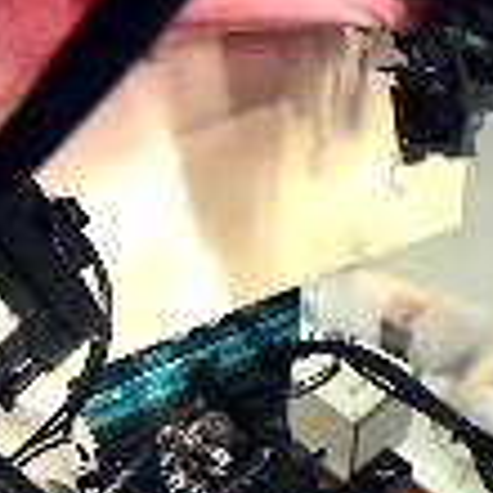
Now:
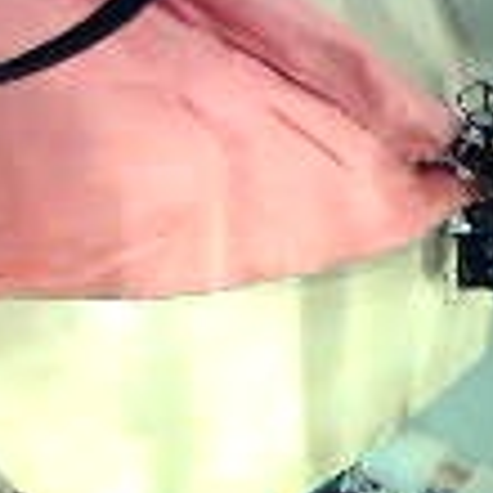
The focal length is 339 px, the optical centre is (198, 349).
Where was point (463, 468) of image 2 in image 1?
[425, 300]
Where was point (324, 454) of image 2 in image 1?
[258, 261]
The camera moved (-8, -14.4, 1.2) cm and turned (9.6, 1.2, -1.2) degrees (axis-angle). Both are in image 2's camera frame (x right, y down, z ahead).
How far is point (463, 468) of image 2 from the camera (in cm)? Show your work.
In image 1: (425, 300)
Lens distortion: too large to triangulate
Estimated depth ≈ 34.8 cm
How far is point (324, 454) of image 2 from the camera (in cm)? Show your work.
In image 1: (258, 261)
Lens distortion: too large to triangulate
Estimated depth ≈ 34.3 cm
